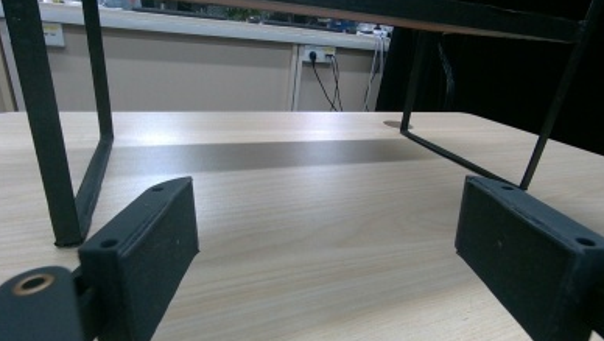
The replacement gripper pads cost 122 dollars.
> depth check: the shelf at (50, 139) vs the spot at pixel (265, 159), which is farther
spot at pixel (265, 159)
> The spot at pixel (212, 268) — depth, in inches? Round it. Number only.
7
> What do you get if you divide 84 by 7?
It's 12
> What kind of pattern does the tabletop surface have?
The tabletop has a pale wood-grain pattern with fine streaks.
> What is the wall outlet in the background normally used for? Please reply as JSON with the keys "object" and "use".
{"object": "wall outlet", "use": "supplying electricity to plugged-in devices"}
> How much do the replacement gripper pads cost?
122 dollars
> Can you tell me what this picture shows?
Two dark gripper fingers reach over a light wood-look table, with a black-framed stand on it and a wall with plugged-in cables behind.
> Depth comparison between the spot at pixel (263, 270) and the spot at pixel (159, 73): which is farther?
spot at pixel (159, 73)
